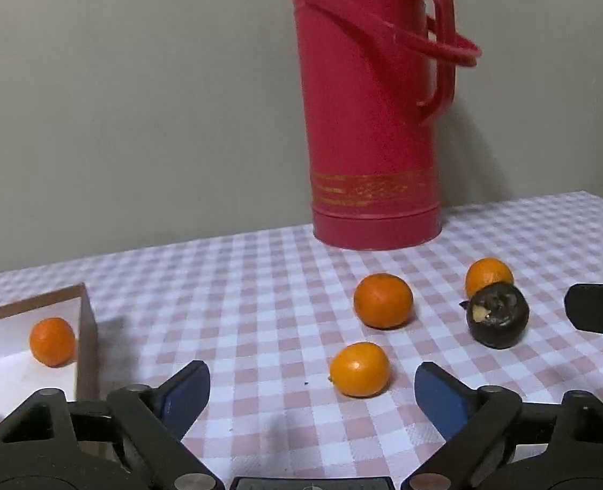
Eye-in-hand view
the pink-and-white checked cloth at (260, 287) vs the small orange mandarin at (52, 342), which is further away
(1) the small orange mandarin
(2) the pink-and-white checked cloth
2
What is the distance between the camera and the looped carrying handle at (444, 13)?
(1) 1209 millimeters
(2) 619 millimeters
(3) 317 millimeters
3
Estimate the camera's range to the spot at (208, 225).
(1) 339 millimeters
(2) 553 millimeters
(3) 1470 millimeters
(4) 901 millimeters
2
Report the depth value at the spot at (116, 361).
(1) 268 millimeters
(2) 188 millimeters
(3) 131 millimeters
1
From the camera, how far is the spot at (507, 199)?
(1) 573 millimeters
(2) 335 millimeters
1
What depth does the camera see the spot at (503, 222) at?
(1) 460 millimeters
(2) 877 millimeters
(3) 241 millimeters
1
